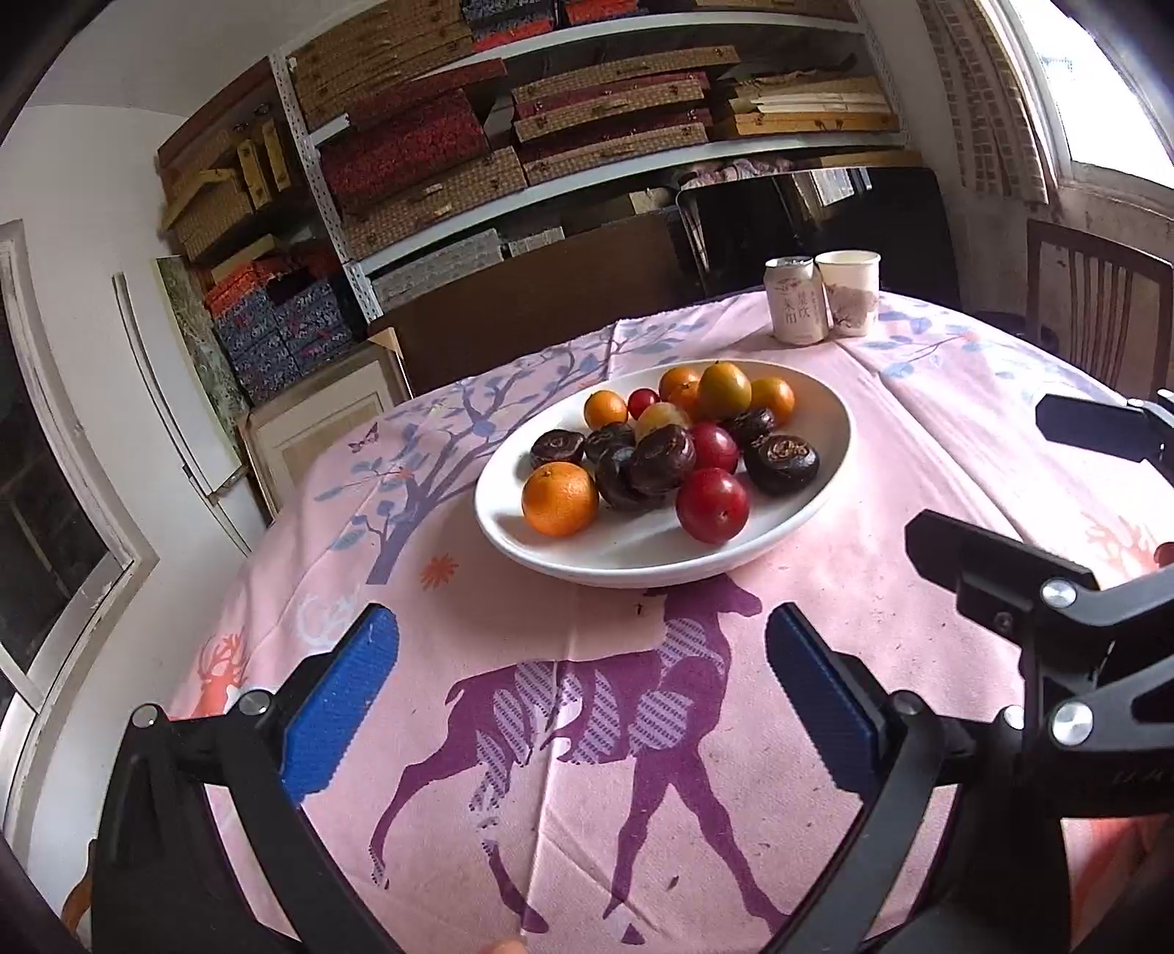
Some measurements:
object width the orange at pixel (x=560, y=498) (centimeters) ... 4.5
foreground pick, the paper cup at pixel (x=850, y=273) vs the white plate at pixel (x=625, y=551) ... white plate
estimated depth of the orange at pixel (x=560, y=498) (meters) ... 0.259
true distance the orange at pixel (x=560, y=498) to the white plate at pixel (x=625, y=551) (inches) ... 1.9
